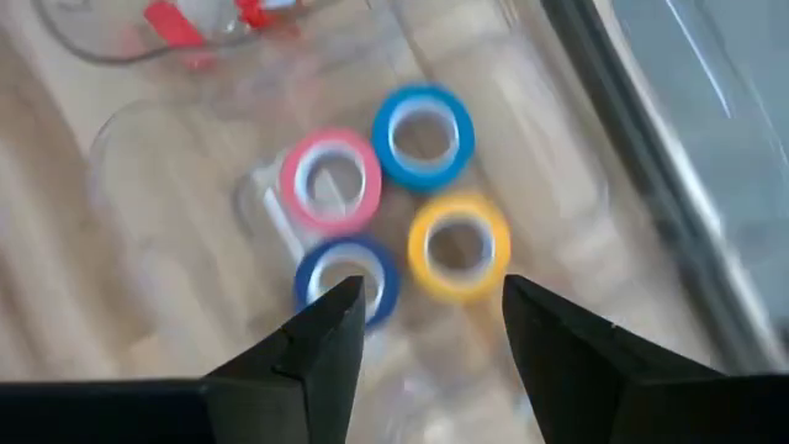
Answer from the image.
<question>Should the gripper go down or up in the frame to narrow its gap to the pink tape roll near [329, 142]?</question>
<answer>Up</answer>
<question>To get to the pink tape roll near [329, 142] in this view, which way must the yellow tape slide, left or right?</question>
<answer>Left</answer>
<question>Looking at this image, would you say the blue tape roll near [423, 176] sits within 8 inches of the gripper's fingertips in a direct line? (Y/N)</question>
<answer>Y</answer>
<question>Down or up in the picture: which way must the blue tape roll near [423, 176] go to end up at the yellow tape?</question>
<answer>Down</answer>
